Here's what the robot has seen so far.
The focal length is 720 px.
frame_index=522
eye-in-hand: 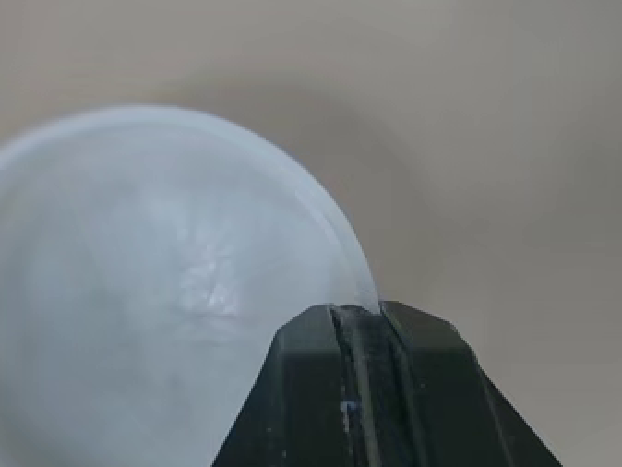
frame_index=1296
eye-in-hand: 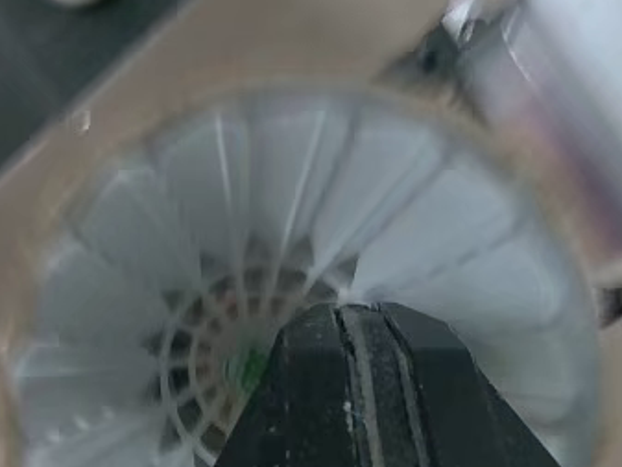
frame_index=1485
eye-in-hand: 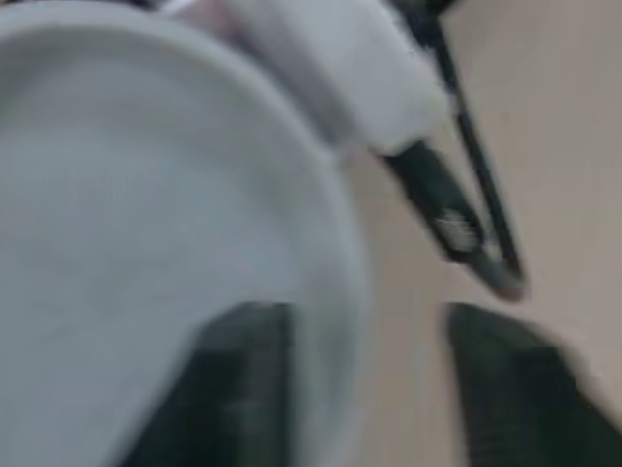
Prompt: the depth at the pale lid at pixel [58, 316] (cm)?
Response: 9.1

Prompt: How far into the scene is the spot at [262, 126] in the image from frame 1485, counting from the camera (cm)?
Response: 9.6

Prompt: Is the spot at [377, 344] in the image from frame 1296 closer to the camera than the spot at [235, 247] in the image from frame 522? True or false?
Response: true

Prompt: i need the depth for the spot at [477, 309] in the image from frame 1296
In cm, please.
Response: 9.7

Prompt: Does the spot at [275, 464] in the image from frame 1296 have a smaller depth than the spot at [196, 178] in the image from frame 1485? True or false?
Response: true

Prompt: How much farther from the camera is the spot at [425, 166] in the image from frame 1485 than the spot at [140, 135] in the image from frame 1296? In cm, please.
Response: 3.8

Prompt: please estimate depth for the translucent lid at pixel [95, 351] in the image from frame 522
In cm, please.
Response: 10.5

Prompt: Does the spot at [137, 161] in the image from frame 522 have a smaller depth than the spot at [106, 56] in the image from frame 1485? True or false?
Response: false

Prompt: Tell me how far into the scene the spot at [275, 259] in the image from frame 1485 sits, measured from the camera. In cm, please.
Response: 10.6

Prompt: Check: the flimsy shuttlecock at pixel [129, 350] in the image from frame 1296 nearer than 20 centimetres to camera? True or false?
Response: true

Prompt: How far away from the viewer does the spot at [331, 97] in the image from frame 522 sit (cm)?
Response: 10.6

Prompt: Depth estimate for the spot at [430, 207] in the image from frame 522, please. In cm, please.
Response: 10.6

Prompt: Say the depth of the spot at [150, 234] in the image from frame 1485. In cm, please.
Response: 9.8

